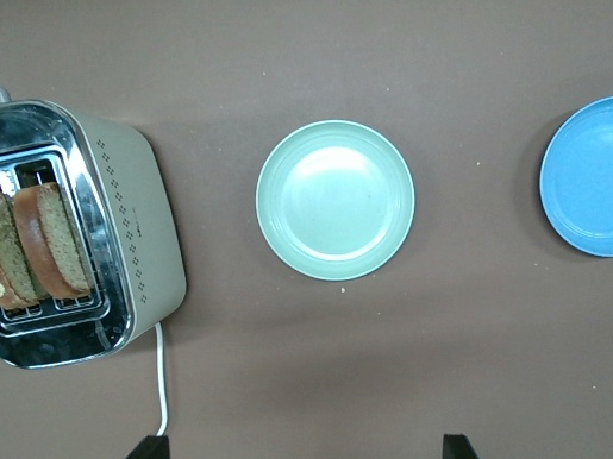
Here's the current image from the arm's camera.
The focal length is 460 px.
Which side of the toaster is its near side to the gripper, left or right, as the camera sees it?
right

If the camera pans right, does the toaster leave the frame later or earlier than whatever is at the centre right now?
earlier

